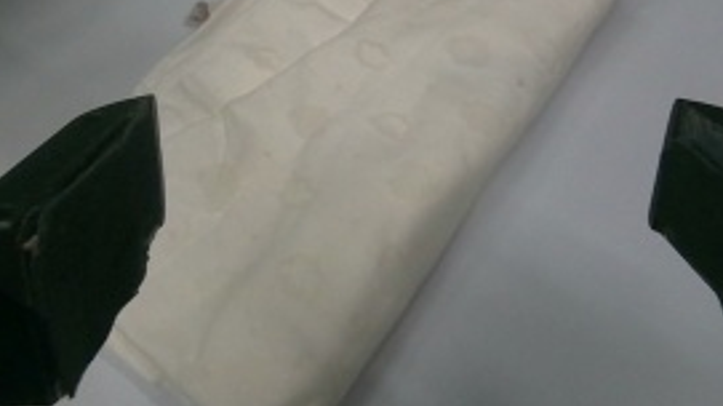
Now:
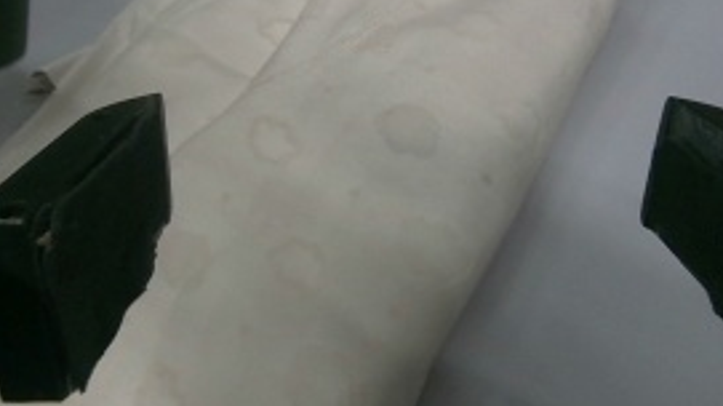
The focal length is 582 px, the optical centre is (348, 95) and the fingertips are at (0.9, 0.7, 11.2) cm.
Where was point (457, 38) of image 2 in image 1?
out of view
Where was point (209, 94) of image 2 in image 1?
[322, 28]
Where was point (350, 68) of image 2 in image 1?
[427, 14]
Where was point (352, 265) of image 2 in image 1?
[429, 125]
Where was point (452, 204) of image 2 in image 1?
[497, 94]
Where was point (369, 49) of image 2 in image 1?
[440, 4]
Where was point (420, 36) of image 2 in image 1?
out of view
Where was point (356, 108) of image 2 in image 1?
[431, 37]
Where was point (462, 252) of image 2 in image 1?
[502, 121]
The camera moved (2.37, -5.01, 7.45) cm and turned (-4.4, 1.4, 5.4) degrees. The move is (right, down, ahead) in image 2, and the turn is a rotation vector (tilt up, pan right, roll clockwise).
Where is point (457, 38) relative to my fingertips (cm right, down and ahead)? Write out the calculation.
Match in image 1: out of view, so can't triangulate
Depth ~ 17.7 cm
Right of the camera = (x - centre x) * depth / focal length = (457 - 348) * 17.7 / 582 = 3.3 cm
Down from the camera = (y - centre y) * depth / focal length = (38 - 95) * 17.7 / 582 = -1.7 cm
Offset = (right, down, depth) - fingertips = (3.3, -1.7, 17.7) - (0.9, 0.7, 11.2) = (2.4, -2.4, 6.5) cm
Between the fingers? no
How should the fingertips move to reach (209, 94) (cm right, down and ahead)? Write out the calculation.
Match in image 1: (322, 28)
Lens distortion: small
Corrected for the turn = (322, 28) rotated by (4.4, -1.4, -5.4) degrees = (299, -14)
Disparity in y = -14 - 94 = -108 px
Pixels from centre = -14 - 95 = -109 px
Depth = (focal length * move down - pixels from centre * move ahead) / disparity = (582 * (-5.01) - (-109) * 7.45) / (-108) = (-2915.82 - (-812.05)) / (-108) = -2103.77 / (-108) = 19.5 cm
Right of the camera = (x - centre x) * depth / focal length = (209 - 348) * 19.5 / 582 = -4.7 cm
Down from the camera = (y - centre y) * depth / focal length = (94 - 95) * 19.5 / 582 = 0.0 cm
Offset = (right, down, depth) - fingertips = (-4.7, 0.0, 19.5) - (0.9, 0.7, 11.2) = (-5.6, -0.7, 8.3) cm
Between the fingers? no
